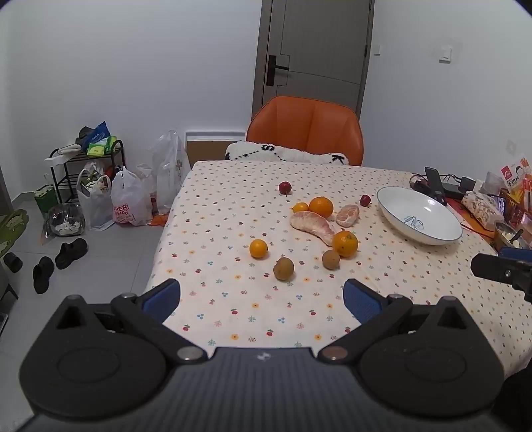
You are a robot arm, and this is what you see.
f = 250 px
Pushed sideways the short way to the frame's border, which border does the white bowl seen at x=425, y=221 hit, right or left?
[A] right
[B] left
Answer: A
Should the operator aim the camera further left or right to push the white bowl seen at x=425, y=221 out of the frame sooner?
[A] right
[B] left
Answer: B
